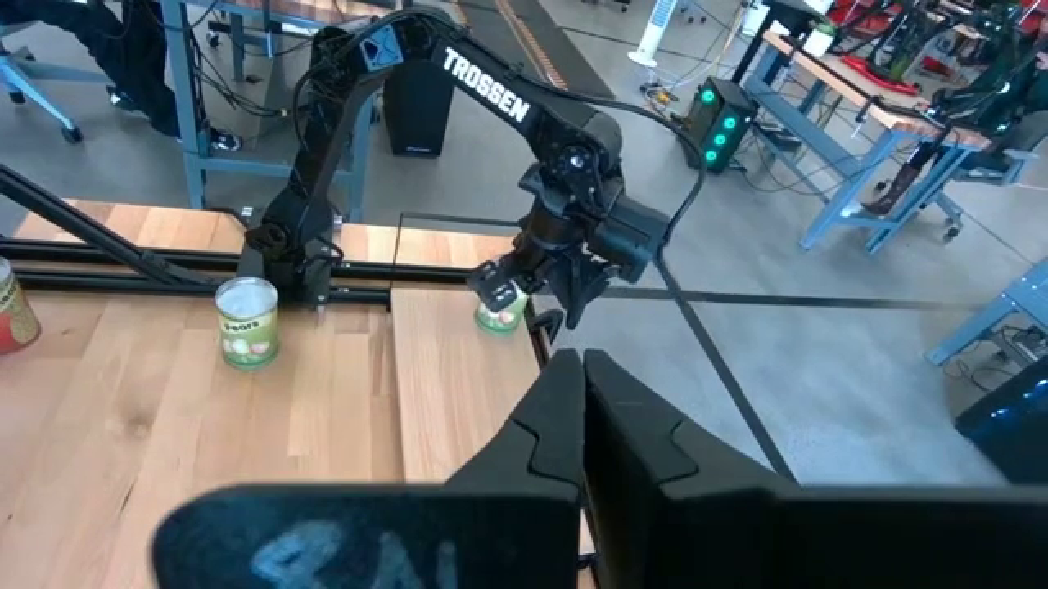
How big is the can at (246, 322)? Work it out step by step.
Physical span: about 11.8 cm
Endpoints: (246, 277), (246, 368)
Span in pixels = 368 - 277 = 91 px
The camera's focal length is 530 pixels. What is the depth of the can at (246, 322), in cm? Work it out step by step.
Distance from the camera = focal length * physical span / span in pixels = 530 * 11.8 / 91 = 68.7 cm
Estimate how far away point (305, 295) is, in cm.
76.7
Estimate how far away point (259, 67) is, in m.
2.933
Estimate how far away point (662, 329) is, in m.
2.346
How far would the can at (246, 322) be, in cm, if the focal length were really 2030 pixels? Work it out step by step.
Distance from the camera = focal length * physical span / span in pixels = 2030 * 11.8 / 91 = 263.2 cm
